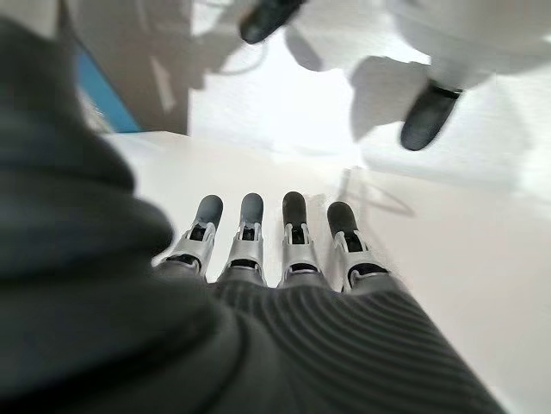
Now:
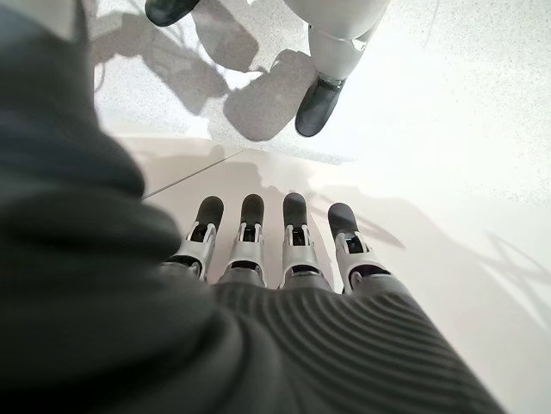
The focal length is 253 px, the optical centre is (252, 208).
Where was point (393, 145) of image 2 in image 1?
[531, 158]
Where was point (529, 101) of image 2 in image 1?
out of view
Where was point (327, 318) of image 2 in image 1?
on the gripper
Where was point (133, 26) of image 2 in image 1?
[227, 48]
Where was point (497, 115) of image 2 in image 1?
out of view
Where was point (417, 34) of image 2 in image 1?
out of view
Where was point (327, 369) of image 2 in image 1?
on the gripper
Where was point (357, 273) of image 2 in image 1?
on the gripper
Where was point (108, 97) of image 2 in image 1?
[202, 118]
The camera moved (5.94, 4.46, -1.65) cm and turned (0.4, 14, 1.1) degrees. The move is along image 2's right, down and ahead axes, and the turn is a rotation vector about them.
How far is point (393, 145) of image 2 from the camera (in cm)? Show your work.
In image 1: (531, 158)
Lens distortion: too large to triangulate
Estimated depth ≈ 53.8 cm
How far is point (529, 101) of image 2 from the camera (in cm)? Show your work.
In image 1: out of view, so can't triangulate
Estimated depth ≈ 46.9 cm
